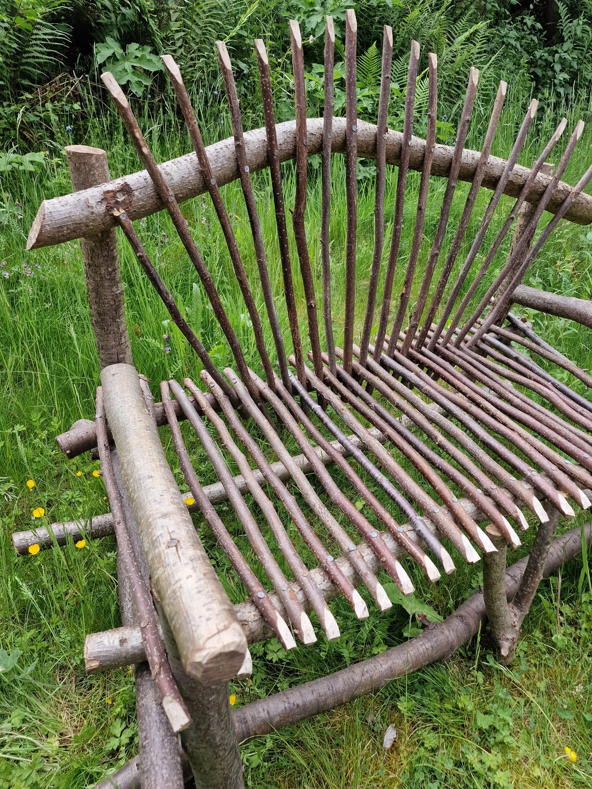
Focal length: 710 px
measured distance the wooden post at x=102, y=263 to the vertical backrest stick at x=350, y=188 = 45.2 cm
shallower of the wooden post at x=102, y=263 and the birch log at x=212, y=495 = The wooden post
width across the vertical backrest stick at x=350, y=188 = 1.6 cm
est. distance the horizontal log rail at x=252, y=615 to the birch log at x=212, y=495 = 44.8 cm
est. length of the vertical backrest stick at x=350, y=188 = 62.8 cm
